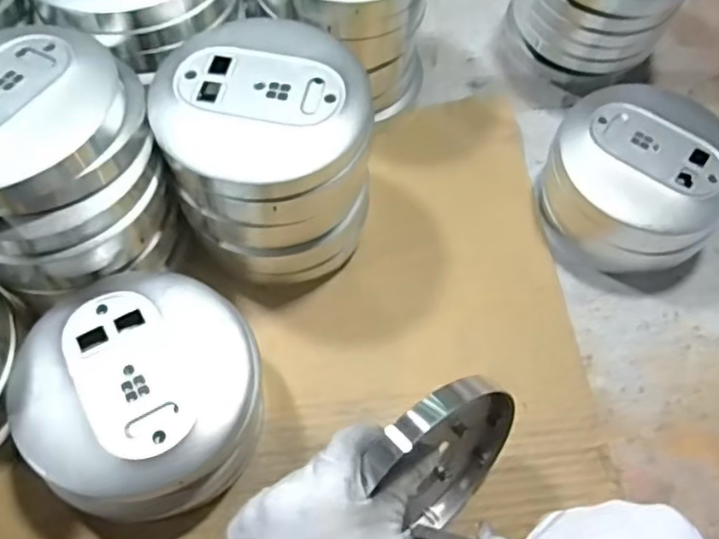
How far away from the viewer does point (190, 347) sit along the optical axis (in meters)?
0.37

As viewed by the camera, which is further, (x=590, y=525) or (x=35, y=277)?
(x=35, y=277)

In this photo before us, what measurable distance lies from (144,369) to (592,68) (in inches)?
18.19

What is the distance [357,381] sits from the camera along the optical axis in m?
0.45

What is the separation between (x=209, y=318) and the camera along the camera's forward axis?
38.2 cm

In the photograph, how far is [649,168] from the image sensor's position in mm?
455

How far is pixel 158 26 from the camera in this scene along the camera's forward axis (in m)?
0.43

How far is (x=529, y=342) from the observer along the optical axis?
0.47m

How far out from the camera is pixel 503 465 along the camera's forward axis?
16.91 inches

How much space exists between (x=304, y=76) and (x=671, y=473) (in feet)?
1.19

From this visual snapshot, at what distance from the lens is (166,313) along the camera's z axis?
0.38m

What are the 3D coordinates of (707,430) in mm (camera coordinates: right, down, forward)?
(248, 115, 447)

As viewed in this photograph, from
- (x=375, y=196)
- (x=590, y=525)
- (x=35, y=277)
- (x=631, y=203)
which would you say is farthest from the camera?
(x=375, y=196)

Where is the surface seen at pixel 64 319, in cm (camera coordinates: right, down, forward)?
(-17.5, 3.0, 37.4)

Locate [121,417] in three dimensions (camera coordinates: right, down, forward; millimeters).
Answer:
(-132, 82, 349)

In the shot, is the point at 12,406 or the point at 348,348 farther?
the point at 348,348

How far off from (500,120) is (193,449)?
0.39 metres

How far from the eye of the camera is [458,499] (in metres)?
0.41

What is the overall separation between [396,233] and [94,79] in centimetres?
24.1

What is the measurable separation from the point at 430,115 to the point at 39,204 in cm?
33.1

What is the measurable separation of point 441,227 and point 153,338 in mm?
241

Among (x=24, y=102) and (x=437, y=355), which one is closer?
(x=24, y=102)

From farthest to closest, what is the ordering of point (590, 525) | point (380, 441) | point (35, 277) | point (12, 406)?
point (35, 277), point (12, 406), point (380, 441), point (590, 525)
